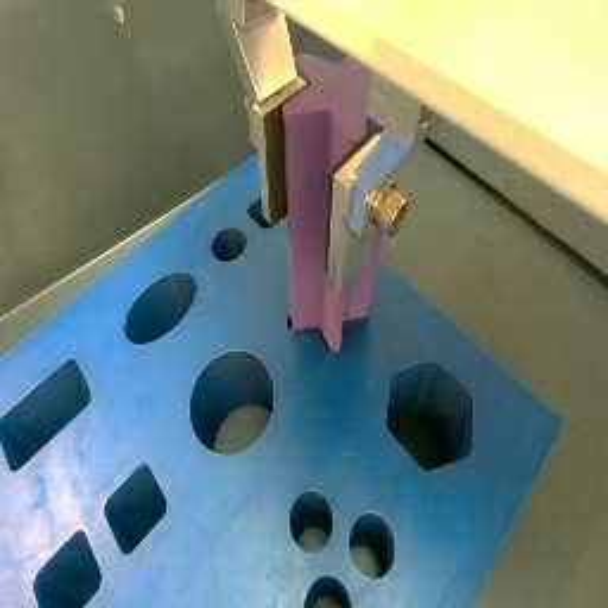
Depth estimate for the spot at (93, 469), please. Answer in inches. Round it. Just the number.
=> 7
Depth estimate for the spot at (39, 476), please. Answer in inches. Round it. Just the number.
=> 7
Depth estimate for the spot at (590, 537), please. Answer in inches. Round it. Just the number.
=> 8
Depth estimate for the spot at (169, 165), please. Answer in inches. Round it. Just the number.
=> 12
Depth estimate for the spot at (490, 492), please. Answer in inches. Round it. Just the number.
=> 6
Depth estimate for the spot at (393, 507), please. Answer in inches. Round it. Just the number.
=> 6
